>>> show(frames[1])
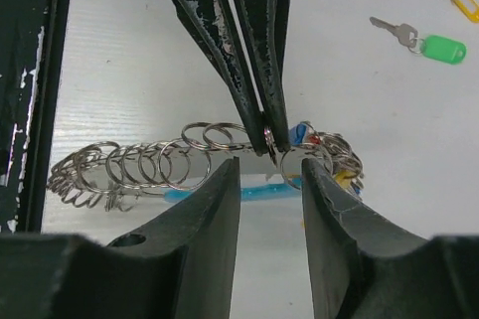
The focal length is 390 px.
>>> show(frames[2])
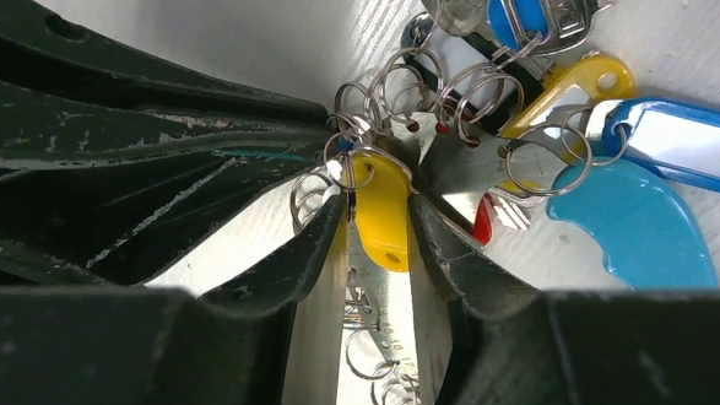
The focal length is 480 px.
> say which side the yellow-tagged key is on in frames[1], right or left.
right
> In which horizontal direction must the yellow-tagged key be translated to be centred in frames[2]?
left
